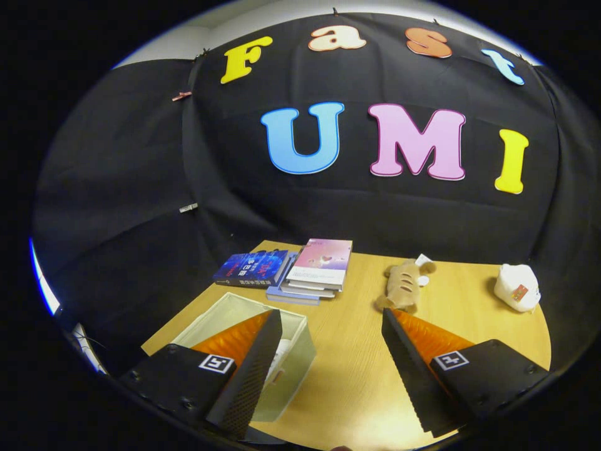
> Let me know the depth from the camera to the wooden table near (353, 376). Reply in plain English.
Approximately 30.7 centimeters.
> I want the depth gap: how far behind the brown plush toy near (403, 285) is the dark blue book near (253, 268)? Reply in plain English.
20.3 centimeters farther.
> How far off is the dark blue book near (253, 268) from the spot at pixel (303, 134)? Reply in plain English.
It's about 57.7 centimeters.
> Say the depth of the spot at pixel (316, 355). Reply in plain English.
38.3 centimeters or so.
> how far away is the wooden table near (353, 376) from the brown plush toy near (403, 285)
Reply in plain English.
Somewhere around 30.7 centimeters.
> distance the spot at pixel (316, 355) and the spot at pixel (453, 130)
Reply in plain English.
Estimated: 87.7 centimeters.
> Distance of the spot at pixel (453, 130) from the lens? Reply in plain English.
Looks like 48.2 centimeters.
